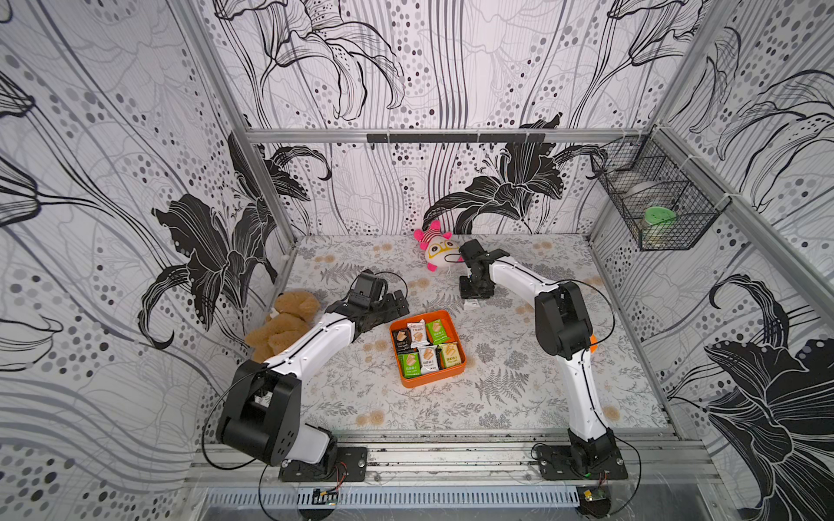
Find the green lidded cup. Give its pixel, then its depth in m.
(657, 223), 0.732 m
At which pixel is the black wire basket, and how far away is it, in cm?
(666, 201), 82.6 cm
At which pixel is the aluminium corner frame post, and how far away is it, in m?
(256, 165), 0.995 m
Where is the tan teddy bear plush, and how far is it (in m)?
(294, 309), 0.930 m
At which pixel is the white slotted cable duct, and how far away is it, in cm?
(214, 497), 72.3 cm
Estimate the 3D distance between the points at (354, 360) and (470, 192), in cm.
67.7
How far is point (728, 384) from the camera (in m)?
0.711
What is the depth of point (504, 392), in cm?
86.0
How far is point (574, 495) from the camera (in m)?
0.716
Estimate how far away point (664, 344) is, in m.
0.911
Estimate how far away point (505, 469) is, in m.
0.747
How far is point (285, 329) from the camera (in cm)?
88.1
